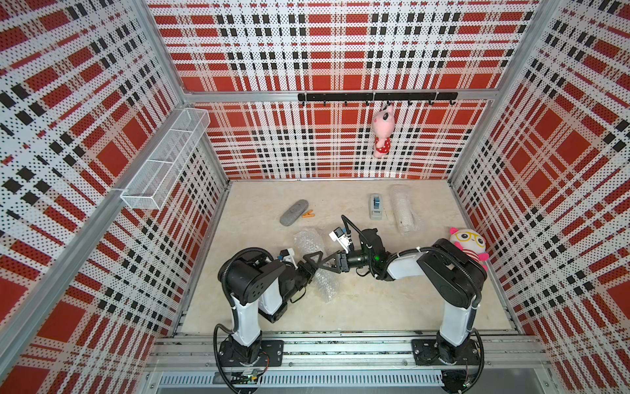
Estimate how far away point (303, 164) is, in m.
1.231
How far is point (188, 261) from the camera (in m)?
0.965
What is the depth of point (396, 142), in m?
1.130
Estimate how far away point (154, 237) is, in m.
0.779
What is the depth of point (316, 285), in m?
0.825
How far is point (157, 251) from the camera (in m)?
0.797
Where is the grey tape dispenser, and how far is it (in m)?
(376, 200), 1.081 m
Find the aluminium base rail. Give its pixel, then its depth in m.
(193, 363), 0.733 m
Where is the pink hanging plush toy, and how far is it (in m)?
(382, 125), 0.924 m
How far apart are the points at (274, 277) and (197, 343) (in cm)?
46.8
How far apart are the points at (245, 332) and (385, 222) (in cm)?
70.3
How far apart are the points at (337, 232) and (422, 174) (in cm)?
68.7
